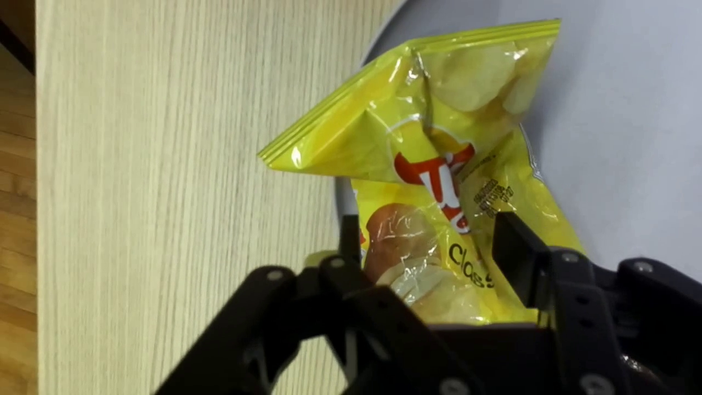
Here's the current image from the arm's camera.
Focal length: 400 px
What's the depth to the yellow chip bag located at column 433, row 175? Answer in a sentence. From the viewpoint of this photo, the yellow chip bag located at column 433, row 175 is 0.153 m away.
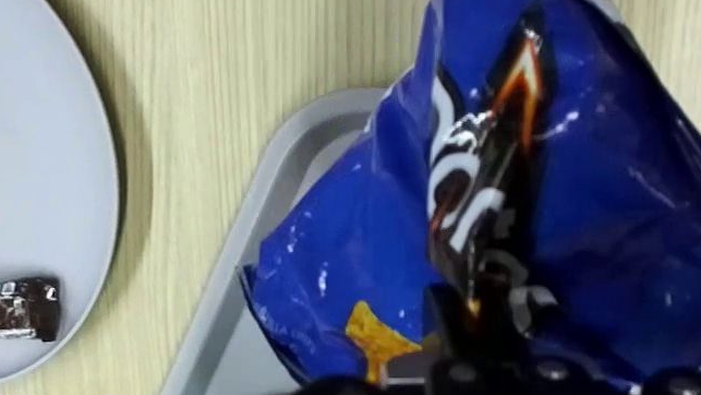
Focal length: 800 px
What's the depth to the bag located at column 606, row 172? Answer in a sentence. From the viewpoint of this photo, the bag located at column 606, row 172 is 0.145 m away.
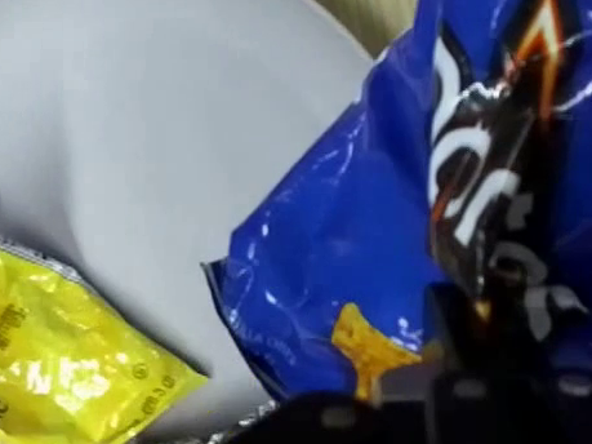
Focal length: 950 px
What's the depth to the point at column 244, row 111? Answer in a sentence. From the viewpoint of this photo, the point at column 244, row 111 is 0.372 m away.
